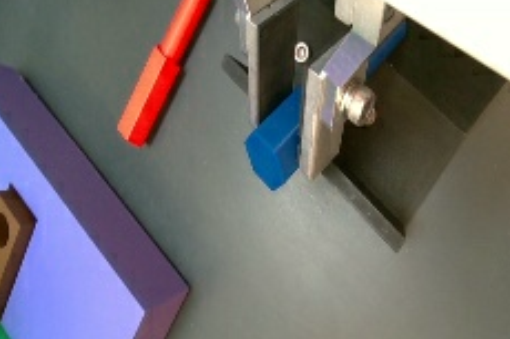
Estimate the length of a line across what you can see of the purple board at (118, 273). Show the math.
Real size ≈ 11.2 cm
Edges: (21, 273), (176, 273)
Size in the image = 176 - 21 = 155 px
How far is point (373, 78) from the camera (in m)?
0.206
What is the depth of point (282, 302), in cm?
23.9
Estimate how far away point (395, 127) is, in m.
0.203
